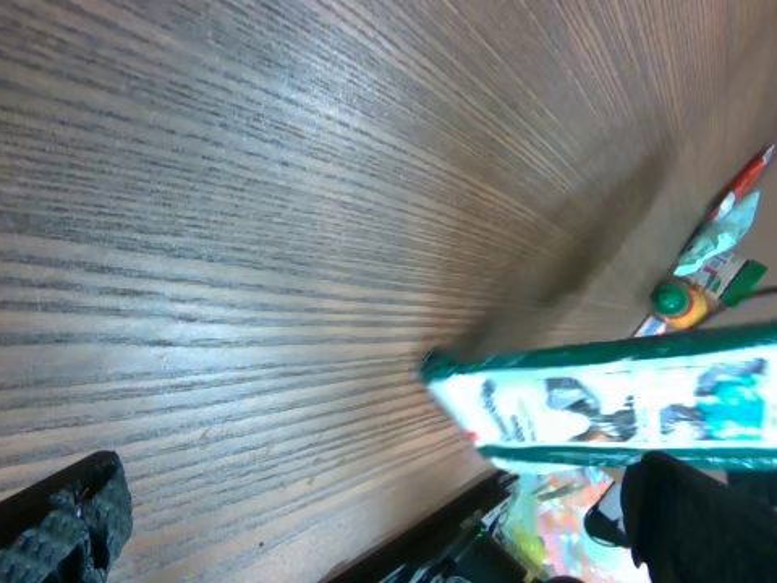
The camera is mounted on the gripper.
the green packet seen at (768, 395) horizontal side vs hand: Right
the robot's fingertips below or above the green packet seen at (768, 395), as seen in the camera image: Below
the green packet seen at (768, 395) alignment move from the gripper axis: 15.3 centimetres to the right; 5.5 centimetres down
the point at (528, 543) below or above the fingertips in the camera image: Below
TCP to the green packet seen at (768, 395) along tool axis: 9.7 centimetres
